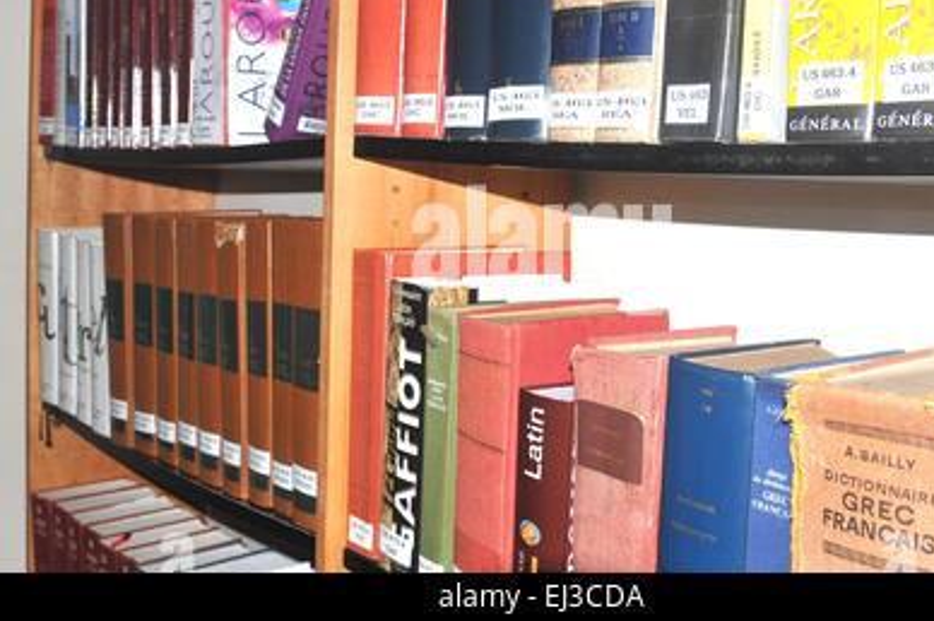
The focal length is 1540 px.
Question: which one closer to camera, the hardcover book at column 624, row 444 or the white book at column 99, row 345?
Answer: hardcover book

Question: which one closer to camera, the blue book at column 732, row 458 or the red book at column 376, row 359?
Answer: blue book

Question: Which is the longer object end to end, the blue book at column 732, row 458 or the red book at column 376, row 359?
Answer: red book

Question: Longest visible extent of the white book at column 99, row 345 (feet)? Leave out the unit.
Answer: 0.8

Question: Tell me the actual length of the hardcover book at column 624, row 444. Measure in feet. Leave out the unit.
Answer: 0.7

Question: Estimate, in the real 3D scene, the distance from the white book at column 99, row 345 to the red book at column 376, row 359. Measure in feet. Leave out the unit.
Answer: 2.0

